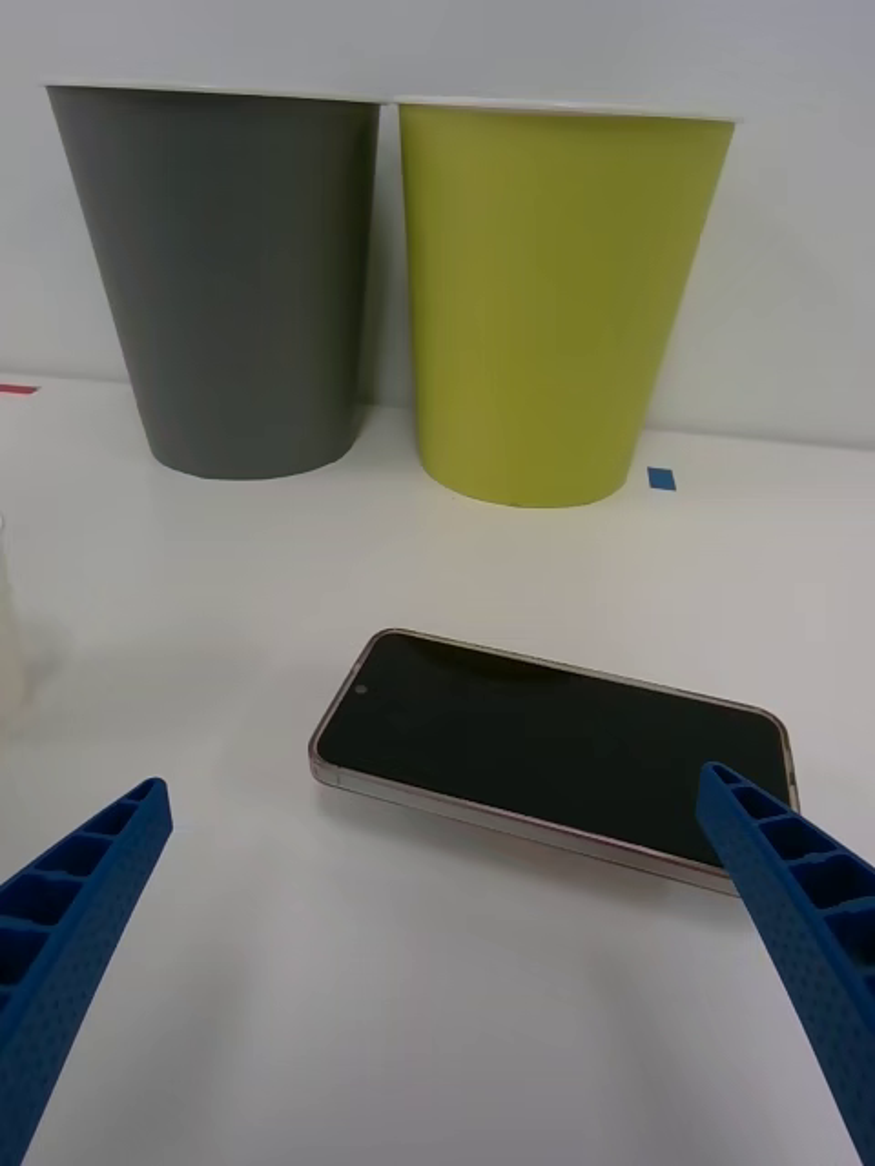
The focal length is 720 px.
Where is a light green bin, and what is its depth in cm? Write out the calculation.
Location: (549, 312)
Endpoints: (544, 506), (566, 113)
Size in pixels = √((566 − 544)² + (506 − 113)²) = 394 px
True size ≈ 22.5 cm
Depth = focal length × true size ÷ size in pixels = 720 × 22.5 ÷ 394 = 41.1 cm
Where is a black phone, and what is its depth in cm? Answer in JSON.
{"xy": [549, 738], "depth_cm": 25.3}
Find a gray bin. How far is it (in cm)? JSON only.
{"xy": [226, 294], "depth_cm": 42.6}
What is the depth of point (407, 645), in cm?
29.3
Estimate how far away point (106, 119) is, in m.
0.371
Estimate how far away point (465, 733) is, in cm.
25.4
